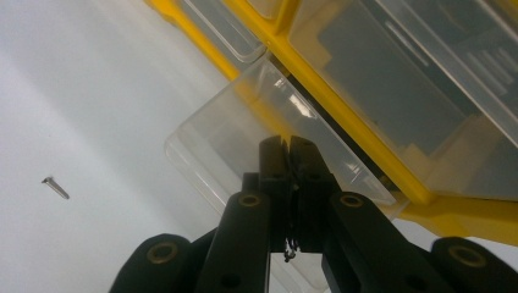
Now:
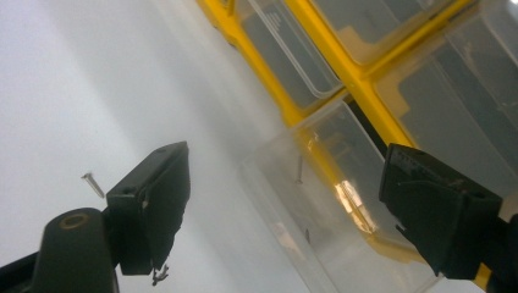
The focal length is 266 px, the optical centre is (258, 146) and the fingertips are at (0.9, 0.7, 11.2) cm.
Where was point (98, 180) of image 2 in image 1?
[60, 182]
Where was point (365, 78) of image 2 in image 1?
[279, 33]
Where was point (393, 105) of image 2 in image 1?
[312, 57]
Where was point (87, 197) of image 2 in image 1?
[52, 200]
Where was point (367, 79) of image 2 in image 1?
[281, 34]
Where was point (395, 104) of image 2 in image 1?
[314, 55]
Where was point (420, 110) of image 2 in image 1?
[343, 58]
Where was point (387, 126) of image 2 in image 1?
[309, 78]
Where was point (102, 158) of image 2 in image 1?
[59, 160]
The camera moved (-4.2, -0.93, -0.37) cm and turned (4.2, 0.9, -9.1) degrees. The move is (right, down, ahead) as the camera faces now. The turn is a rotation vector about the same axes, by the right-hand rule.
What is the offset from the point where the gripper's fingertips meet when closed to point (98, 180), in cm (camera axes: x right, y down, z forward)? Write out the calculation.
Match in image 1: (60, 182)
Lens distortion: small
Corrected for the turn = (60, 182) rotated by (-4.2, -0.9, 9.1) degrees = (47, 170)
Shift in x = 47 − 98 = -51 px
Pixels from centre = 47 − 258 = -211 px
Depth = (focal length × move right − pixels from centre × move ahead) ÷ shift = (266 × (-4.2) − (-211) × (-0.37)) ÷ (-51) = (-1117.2 − 78.07) ÷ (-51) = -1195.27 ÷ (-51) = 23.4 cm
Right of the camera = (x − centre x) × depth ÷ focal length = (98 − 258) × 23.4 ÷ 266 = -14.1 cm
Down from the camera = (y − centre y) × depth ÷ focal length = (180 − 146) × 23.4 ÷ 266 = 3.0 cm
Offset = (right, down, depth) − fingertips = (-14.1, 3.0, 23.4) − (0.9, 0.7, 11.2) = (-15.0, 2.3, 12.2) cm
Between the fingers? no
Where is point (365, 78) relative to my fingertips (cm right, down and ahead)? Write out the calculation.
Match in image 1: (279, 33)
Lens distortion: small
Corrected for the turn = (279, 33) rotated by (-4.2, -0.9, 9.1) degrees = (290, 60)
Shift in x = 290 − 365 = -75 px
Pixels from centre = 290 − 258 = 32 px
Depth = (focal length × move right − pixels from centre × move ahead) ÷ shift = (266 × (-4.2) − 32 × (-0.37)) ÷ (-75) = (-1117.2 − (-11.84)) ÷ (-75) = -1105.36 ÷ (-75) = 14.7 cm
Right of the camera = (x − centre x) × depth ÷ focal length = (365 − 258) × 14.7 ÷ 266 = 5.9 cm
Down from the camera = (y − centre y) × depth ÷ focal length = (78 − 146) × 14.7 ÷ 266 = -3.8 cm
Offset = (right, down, depth) − fingertips = (5.9, -3.8, 14.7) − (0.9, 0.7, 11.2) = (5.0, -4.5, 3.5) cm
Between the fingers? no
